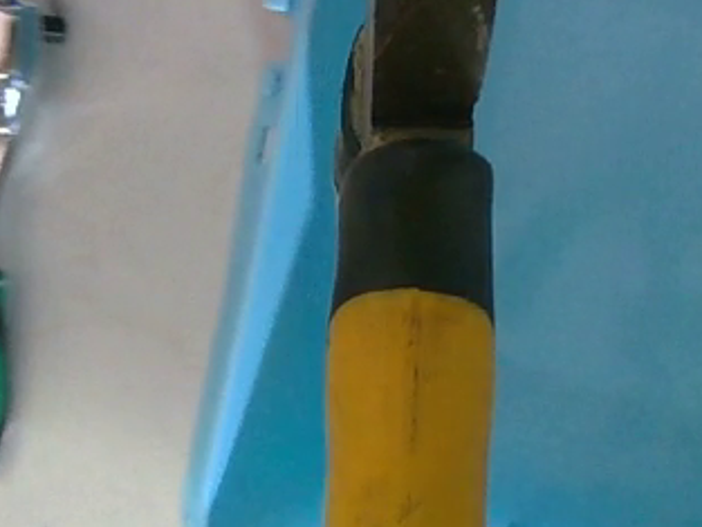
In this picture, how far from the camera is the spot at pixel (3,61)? 258 millimeters
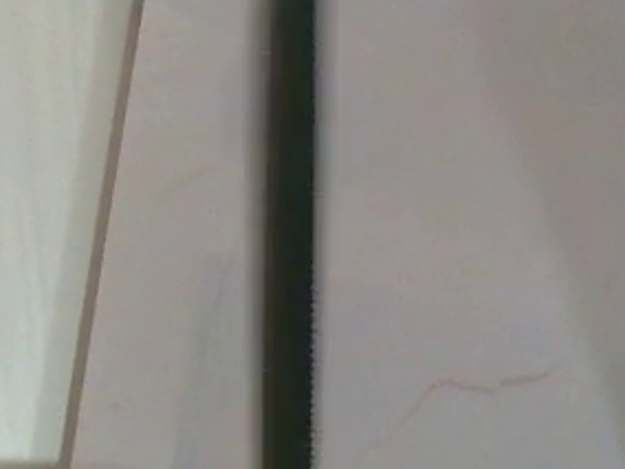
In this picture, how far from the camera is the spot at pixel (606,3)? 382 millimeters
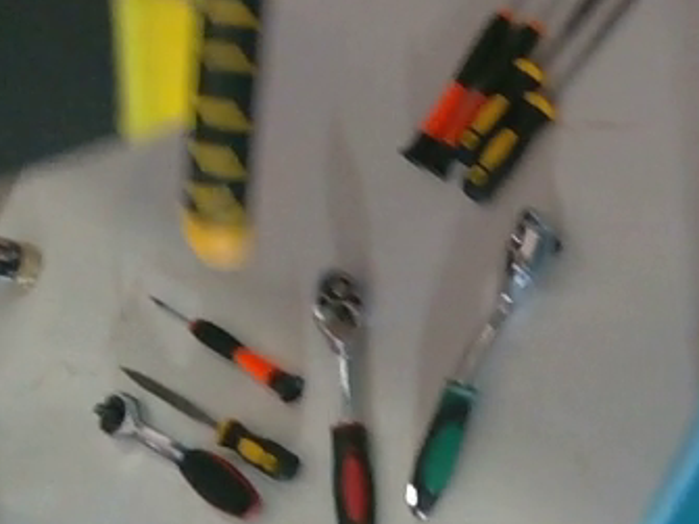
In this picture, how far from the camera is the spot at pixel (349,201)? 475 millimeters
